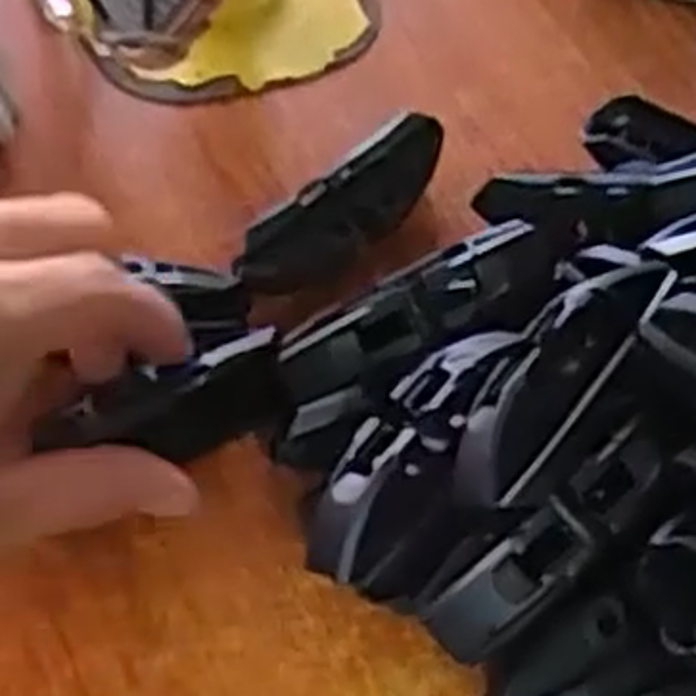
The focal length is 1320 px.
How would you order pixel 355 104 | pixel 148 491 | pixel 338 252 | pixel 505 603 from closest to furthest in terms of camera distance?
pixel 505 603 → pixel 148 491 → pixel 338 252 → pixel 355 104

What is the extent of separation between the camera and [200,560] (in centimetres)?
30.5

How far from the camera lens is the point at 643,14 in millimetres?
428

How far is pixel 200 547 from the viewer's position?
307 millimetres

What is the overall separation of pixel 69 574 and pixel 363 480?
75 mm

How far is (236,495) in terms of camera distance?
0.316m

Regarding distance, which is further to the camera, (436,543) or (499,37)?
(499,37)

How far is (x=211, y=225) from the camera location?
0.362 metres

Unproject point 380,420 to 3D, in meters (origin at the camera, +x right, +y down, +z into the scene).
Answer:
(0.007, 0.016, 0.286)

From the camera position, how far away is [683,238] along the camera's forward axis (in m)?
0.306

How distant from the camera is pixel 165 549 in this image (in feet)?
0.998

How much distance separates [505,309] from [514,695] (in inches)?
3.71

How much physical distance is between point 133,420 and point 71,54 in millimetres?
140

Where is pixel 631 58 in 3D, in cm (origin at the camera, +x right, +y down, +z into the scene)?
(8.9, -9.0, 42.1)

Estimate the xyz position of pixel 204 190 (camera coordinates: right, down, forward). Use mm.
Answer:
(-40, -43, 371)

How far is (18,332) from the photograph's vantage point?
0.256 metres

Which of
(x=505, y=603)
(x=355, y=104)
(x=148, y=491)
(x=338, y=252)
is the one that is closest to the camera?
(x=505, y=603)

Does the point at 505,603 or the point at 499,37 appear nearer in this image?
the point at 505,603

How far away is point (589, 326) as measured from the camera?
0.285m

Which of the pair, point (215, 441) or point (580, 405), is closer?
point (580, 405)

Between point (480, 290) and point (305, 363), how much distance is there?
45 millimetres

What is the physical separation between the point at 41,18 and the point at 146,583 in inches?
7.11

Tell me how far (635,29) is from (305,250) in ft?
0.485
